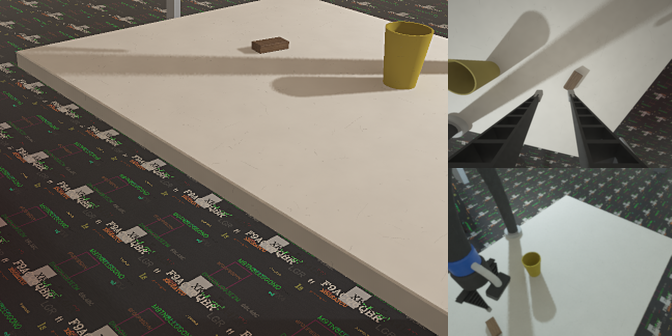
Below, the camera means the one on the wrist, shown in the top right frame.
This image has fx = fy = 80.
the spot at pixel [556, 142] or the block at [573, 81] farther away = spot at pixel [556, 142]
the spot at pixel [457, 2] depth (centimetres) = 19.8
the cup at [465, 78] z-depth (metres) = 0.206
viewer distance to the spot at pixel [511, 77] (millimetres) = 262
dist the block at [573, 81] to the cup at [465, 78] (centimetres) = 27.6
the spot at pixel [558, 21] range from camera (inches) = 8.4
